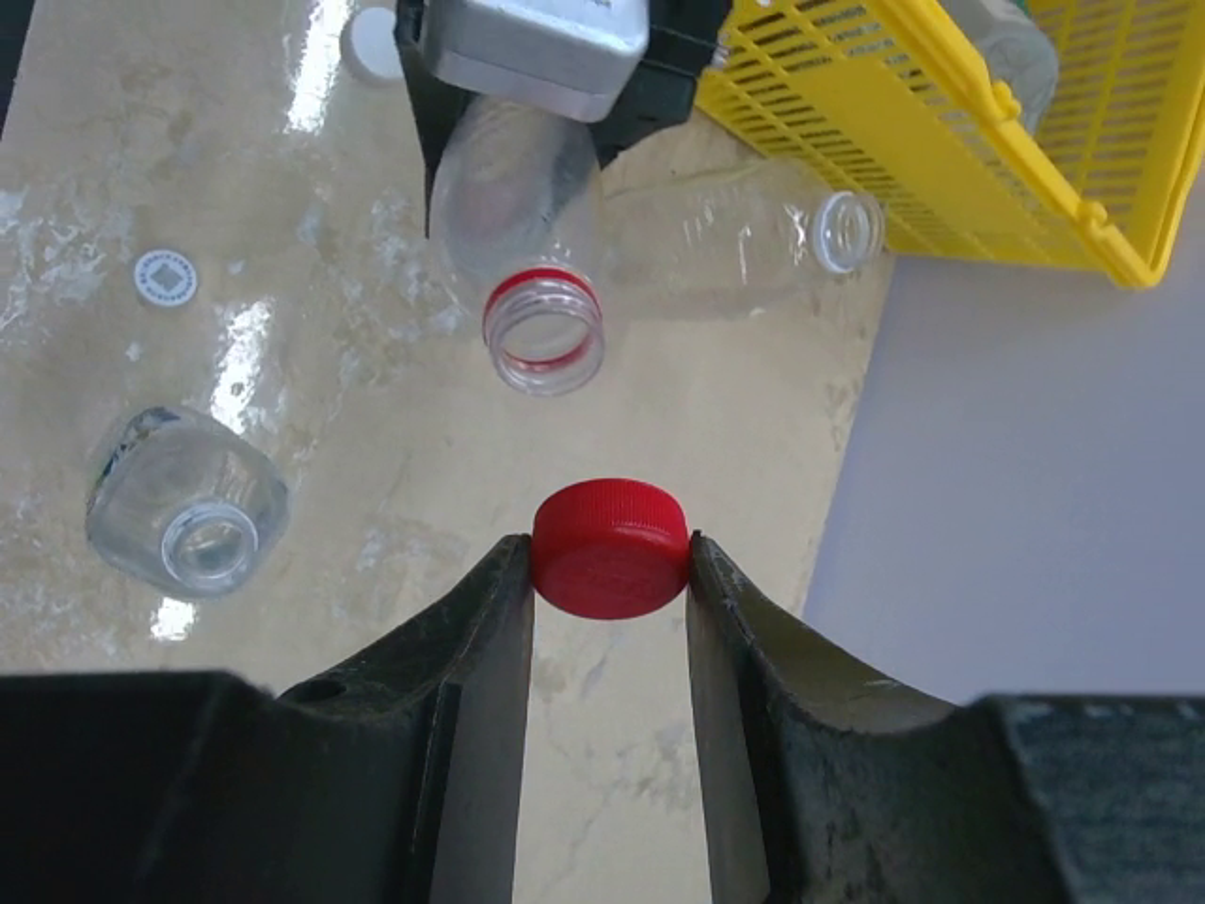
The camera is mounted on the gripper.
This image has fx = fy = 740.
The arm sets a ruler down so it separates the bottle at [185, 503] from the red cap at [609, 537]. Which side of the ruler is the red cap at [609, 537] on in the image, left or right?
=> Right.
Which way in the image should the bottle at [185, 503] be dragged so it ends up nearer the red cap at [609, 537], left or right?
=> Right.
